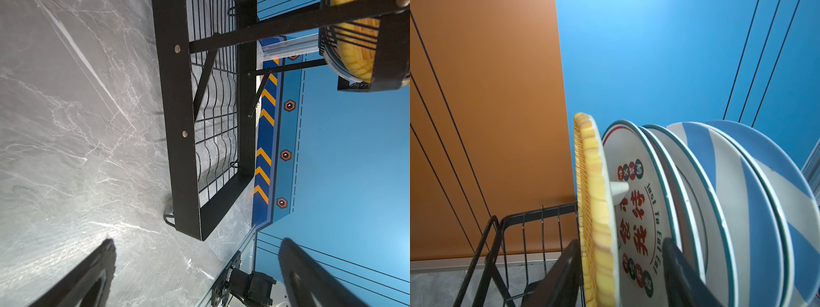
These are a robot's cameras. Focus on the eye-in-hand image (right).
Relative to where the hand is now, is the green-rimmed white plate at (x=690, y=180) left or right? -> right
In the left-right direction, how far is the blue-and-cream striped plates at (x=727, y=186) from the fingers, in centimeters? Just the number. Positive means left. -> -9
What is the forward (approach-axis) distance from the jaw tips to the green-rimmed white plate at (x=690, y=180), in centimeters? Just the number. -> 3
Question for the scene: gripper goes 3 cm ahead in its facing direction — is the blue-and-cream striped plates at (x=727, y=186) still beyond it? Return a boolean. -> true
